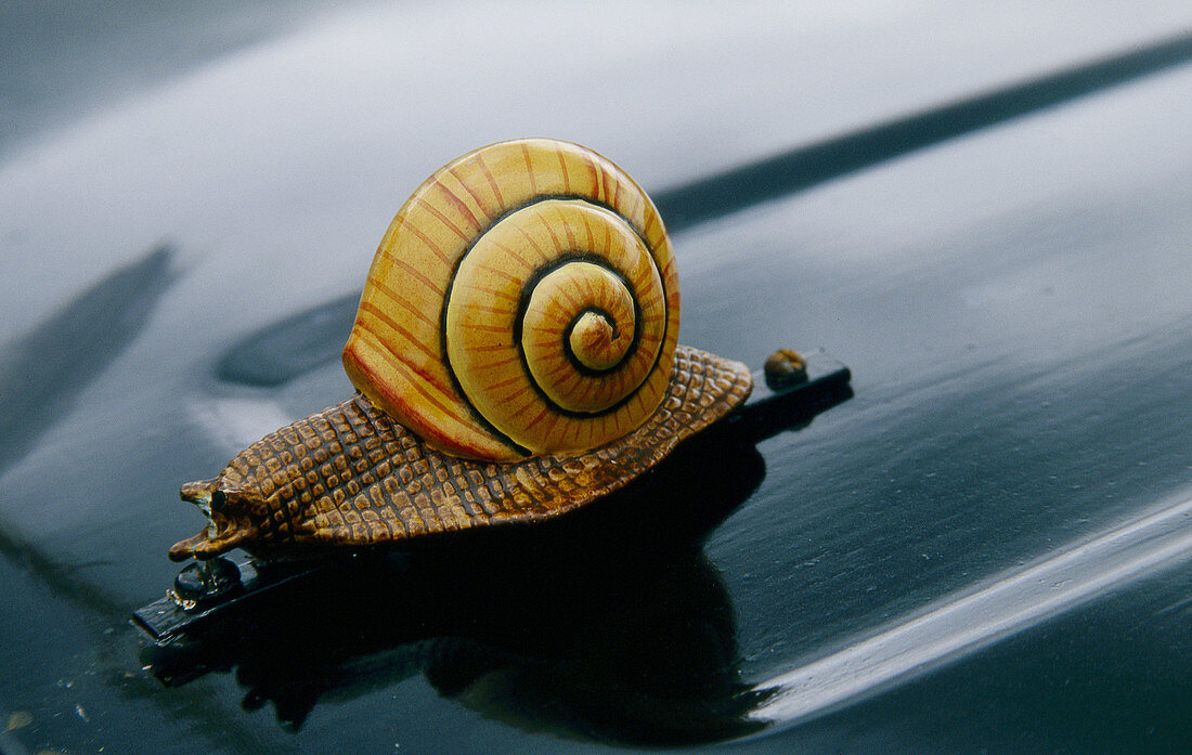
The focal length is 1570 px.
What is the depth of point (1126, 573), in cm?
22.8
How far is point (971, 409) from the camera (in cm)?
28.0
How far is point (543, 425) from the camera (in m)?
0.246
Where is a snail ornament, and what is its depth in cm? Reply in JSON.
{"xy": [484, 368], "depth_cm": 23.9}
